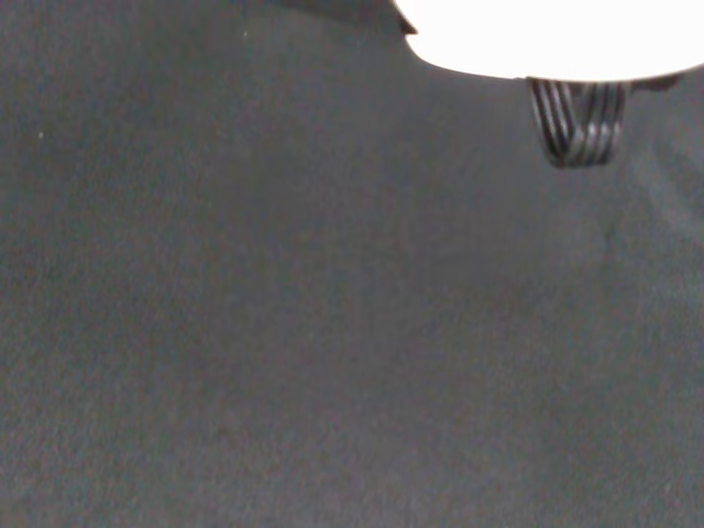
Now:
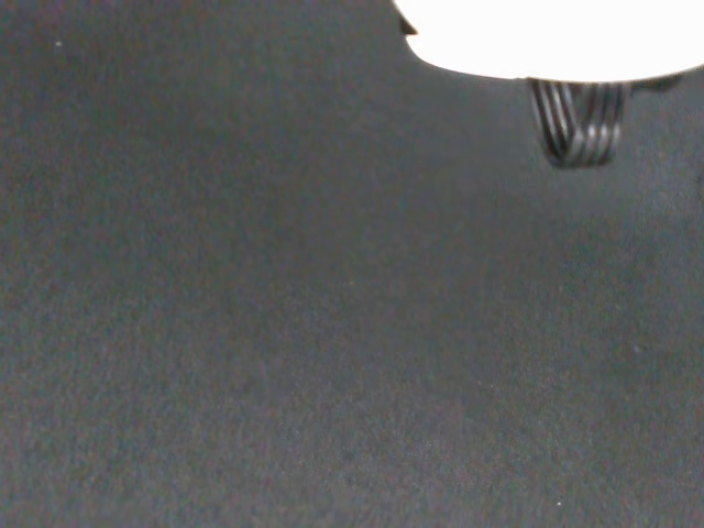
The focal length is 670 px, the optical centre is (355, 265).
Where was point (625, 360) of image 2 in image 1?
[555, 397]
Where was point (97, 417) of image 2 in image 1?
[79, 473]
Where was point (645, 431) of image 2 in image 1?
[576, 461]
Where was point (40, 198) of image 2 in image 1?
[24, 274]
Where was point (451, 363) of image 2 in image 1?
[402, 407]
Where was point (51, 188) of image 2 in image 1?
[35, 265]
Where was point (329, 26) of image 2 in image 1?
[282, 114]
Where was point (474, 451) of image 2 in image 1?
[426, 487]
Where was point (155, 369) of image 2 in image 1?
[133, 426]
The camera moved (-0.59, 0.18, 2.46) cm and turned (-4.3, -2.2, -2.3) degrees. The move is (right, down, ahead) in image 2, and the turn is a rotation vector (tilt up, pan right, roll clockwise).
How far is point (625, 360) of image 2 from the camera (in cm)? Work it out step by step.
Match in image 1: (555, 397)
Lens distortion: small
Corrected for the turn = (555, 397) rotated by (4.3, 2.2, 2.3) degrees = (576, 355)
Parallax in x = 576 - 625 = -49 px
Pixels from centre = 576 - 355 = 221 px
Depth = (focal length * move right - pixels from centre * move ahead) / parallax = (670 * (-0.59) - 221 * 2.46) / (-49) = (-395.3 - 543.66) / (-49) = -938.96 / (-49) = 19.2 cm
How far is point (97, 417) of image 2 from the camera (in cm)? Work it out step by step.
Match in image 1: (79, 473)
Lens distortion: small
Corrected for the turn = (79, 473) rotated by (4.3, 2.2, 2.3) degrees = (107, 406)
Parallax in y = 406 - 417 = -11 px
Pixels from centre = 406 - 265 = 141 px
Depth = (focal length * move down - pixels from centre * move ahead) / parallax = (670 * 0.18 - 141 * 2.46) / (-11) = (120.6 - 346.86) / (-11) = -226.26 / (-11) = 20.6 cm
